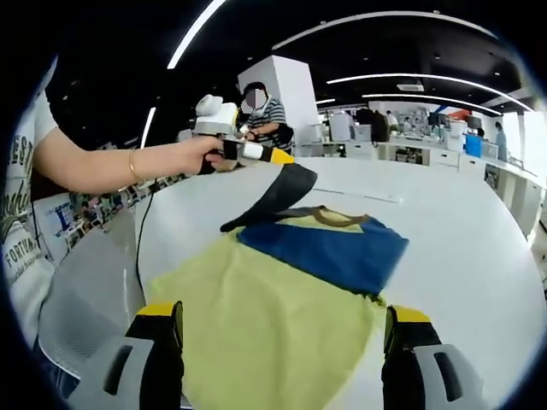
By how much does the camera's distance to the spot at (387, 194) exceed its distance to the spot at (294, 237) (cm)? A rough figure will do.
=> 12 cm
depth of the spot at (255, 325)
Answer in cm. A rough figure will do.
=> 19 cm
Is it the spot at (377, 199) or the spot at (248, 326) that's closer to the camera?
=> the spot at (248, 326)
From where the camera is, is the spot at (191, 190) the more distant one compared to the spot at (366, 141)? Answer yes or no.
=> no
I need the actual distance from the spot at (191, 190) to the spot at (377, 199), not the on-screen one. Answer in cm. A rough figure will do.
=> 101 cm
